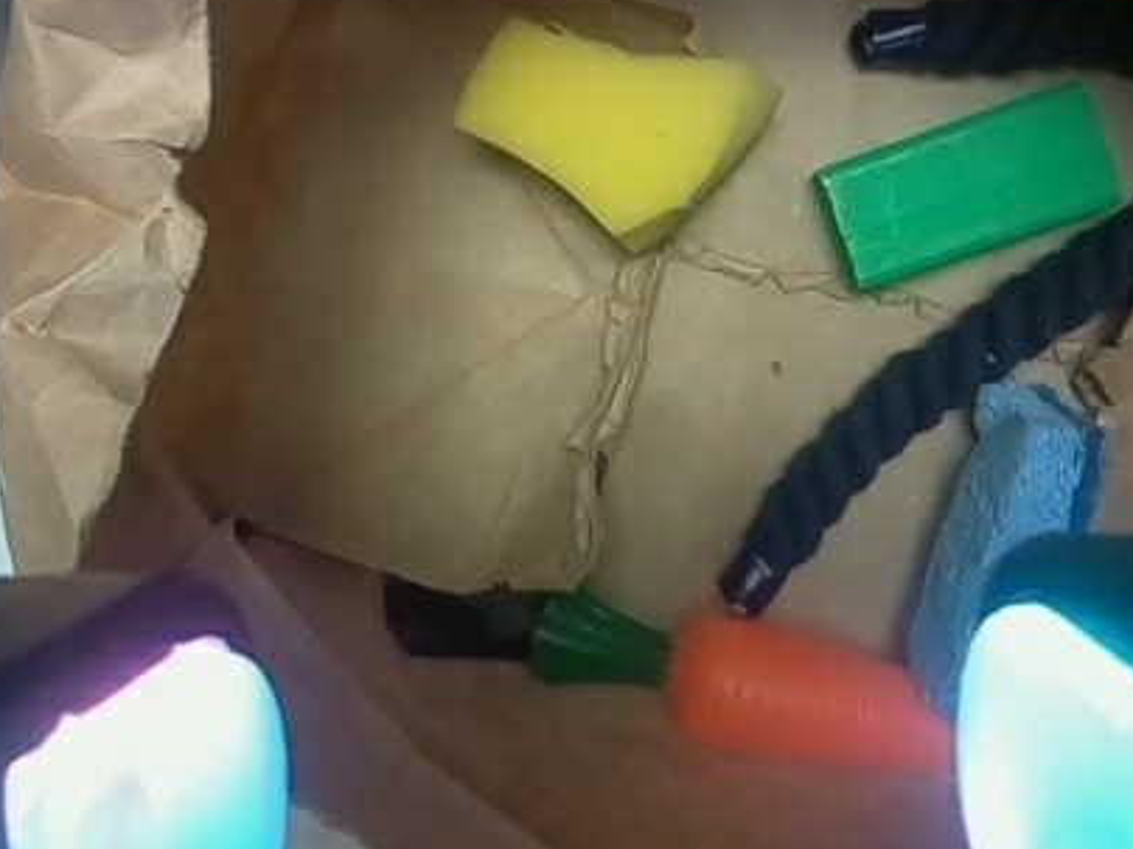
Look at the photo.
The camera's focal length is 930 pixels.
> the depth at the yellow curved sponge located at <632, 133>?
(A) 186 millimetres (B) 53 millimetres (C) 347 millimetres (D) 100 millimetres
A
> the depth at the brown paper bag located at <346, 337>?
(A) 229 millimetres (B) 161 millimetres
A
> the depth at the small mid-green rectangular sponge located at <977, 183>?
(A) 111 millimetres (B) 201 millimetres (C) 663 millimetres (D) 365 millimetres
B
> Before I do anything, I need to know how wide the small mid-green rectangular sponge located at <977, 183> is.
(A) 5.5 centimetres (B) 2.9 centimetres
B
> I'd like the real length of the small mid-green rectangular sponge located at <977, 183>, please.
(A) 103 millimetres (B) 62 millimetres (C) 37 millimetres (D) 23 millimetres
B
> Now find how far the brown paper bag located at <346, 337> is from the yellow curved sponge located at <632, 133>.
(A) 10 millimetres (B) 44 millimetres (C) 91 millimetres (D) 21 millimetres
C
